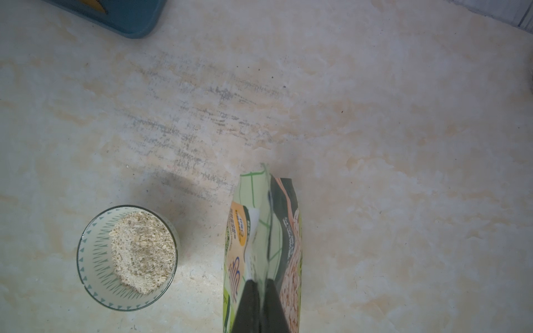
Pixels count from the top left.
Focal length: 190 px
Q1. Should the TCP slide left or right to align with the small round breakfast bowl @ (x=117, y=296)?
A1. left

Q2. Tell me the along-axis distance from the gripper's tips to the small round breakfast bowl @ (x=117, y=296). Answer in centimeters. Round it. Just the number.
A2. 8

